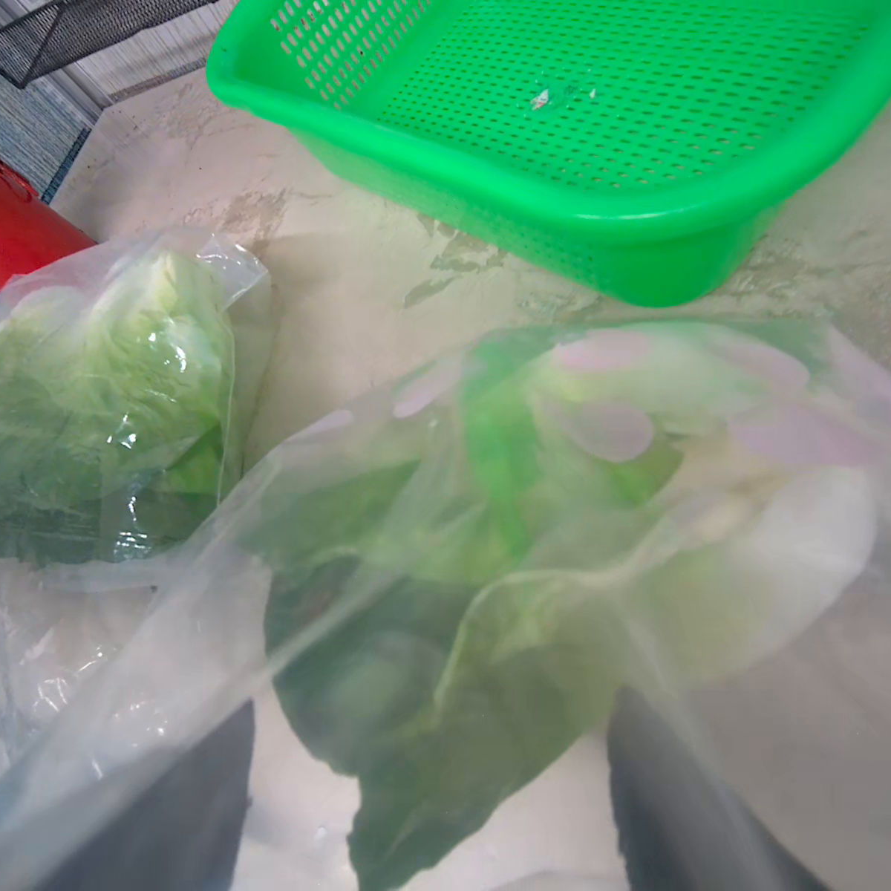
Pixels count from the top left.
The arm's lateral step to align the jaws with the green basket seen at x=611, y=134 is 10.2 cm right.
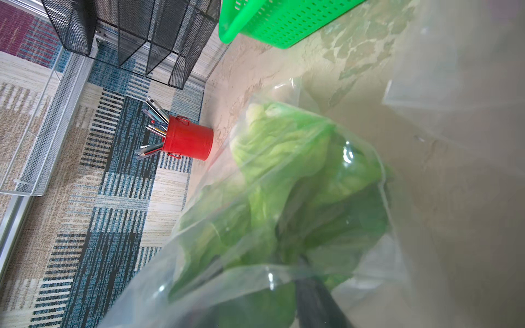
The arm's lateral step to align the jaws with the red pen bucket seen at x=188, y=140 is 18.9 cm left.
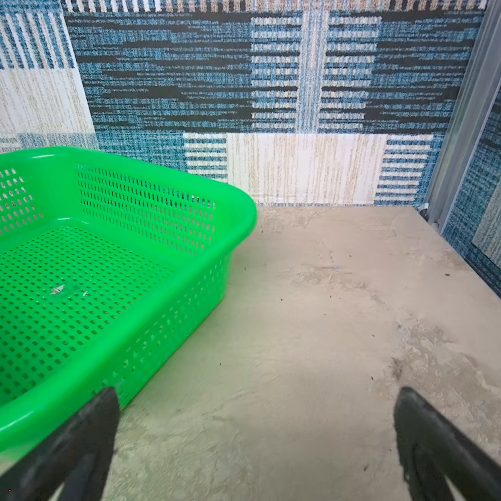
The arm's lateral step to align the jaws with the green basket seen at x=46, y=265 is 26.1 cm left.
